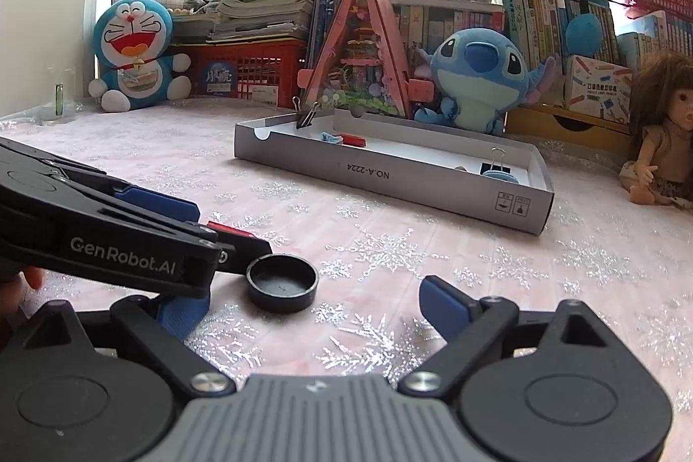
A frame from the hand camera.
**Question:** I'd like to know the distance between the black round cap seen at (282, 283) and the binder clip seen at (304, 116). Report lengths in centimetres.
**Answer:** 33.0 centimeters

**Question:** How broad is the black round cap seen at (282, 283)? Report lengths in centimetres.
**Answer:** 3.3 centimeters

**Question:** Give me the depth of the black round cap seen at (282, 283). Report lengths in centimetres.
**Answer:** 17.2 centimeters

